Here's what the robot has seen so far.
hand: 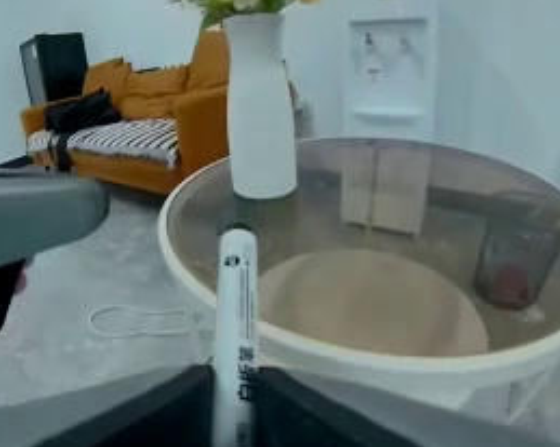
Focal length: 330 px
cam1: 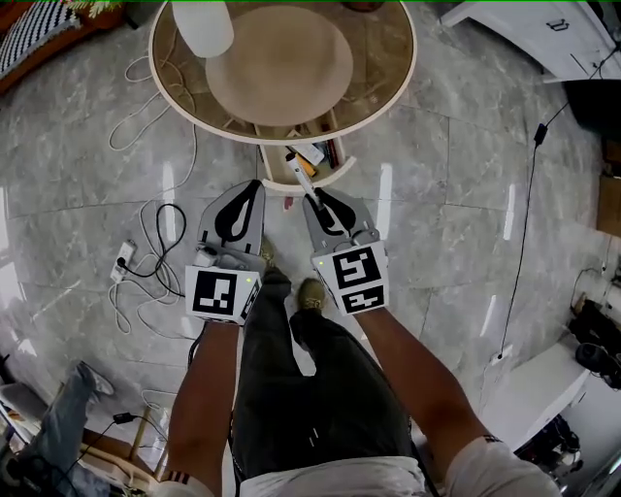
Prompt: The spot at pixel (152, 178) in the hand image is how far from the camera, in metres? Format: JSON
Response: {"value_m": 1.23}

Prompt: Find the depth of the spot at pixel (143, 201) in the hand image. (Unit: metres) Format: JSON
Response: {"value_m": 1.58}

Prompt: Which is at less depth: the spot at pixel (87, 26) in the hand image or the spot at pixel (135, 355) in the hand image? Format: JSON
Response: {"value": "spot at pixel (135, 355) in the hand image"}

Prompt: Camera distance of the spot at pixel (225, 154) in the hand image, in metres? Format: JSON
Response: {"value_m": 1.16}

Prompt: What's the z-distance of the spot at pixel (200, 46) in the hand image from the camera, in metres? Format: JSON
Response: {"value_m": 1.51}

